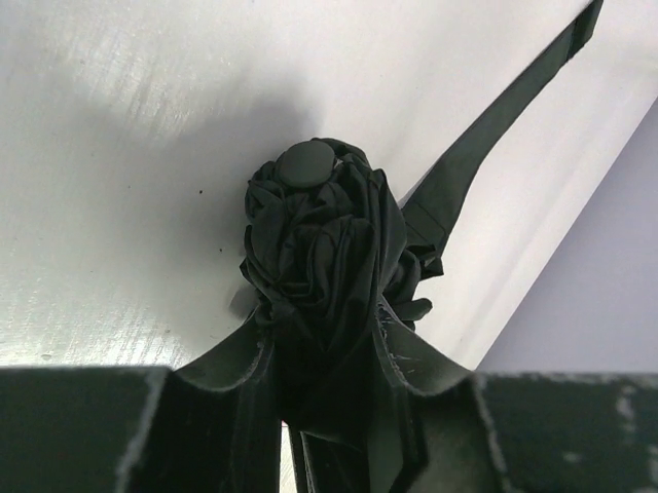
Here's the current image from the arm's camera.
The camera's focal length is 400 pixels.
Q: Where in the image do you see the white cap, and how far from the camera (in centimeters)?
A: I don't see the white cap anywhere in the frame.
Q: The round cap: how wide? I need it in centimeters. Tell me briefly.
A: About 1.7 centimetres across.
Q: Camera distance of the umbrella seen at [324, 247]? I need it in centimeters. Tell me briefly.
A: Around 10.3 centimetres.
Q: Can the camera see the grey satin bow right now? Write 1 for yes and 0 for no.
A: 0
